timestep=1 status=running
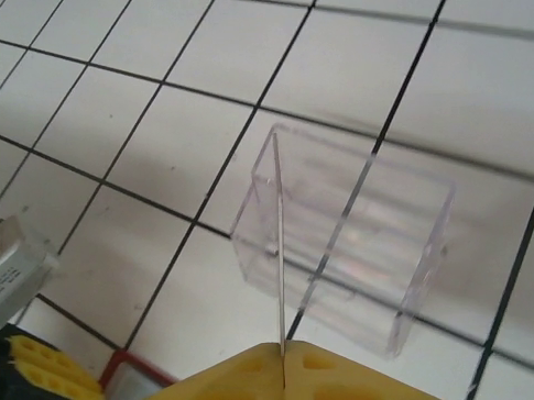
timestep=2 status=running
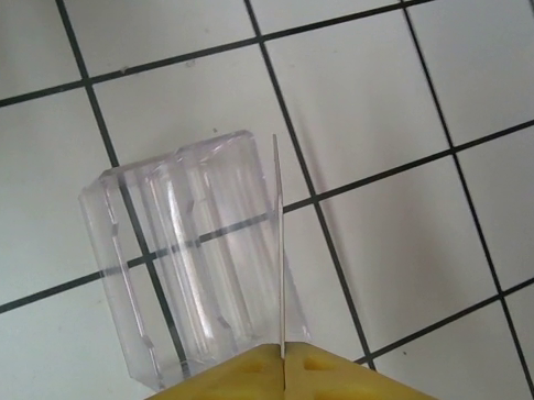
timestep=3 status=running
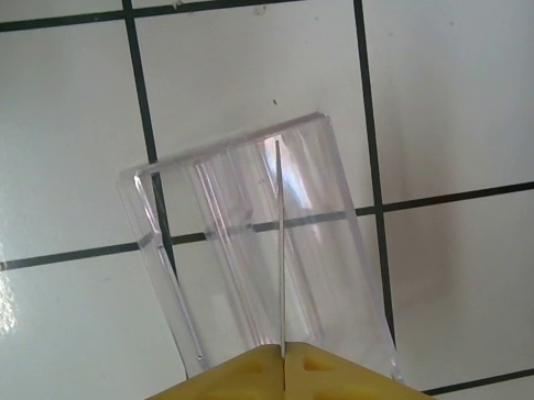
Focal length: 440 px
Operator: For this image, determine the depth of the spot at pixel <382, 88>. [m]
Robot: 0.200 m
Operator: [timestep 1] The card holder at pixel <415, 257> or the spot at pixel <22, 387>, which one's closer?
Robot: the spot at pixel <22, 387>
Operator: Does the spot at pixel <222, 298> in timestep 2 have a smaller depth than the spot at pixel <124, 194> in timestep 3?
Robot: nope
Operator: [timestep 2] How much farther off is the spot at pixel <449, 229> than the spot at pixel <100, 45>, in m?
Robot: 0.037 m
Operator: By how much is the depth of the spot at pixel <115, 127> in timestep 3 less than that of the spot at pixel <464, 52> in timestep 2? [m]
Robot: 0.096 m
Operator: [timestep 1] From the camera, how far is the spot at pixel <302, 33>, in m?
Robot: 0.348 m
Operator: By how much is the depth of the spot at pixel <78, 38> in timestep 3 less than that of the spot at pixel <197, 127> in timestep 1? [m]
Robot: 0.161 m
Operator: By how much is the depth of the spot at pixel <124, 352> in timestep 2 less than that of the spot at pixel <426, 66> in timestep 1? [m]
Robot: 0.072 m
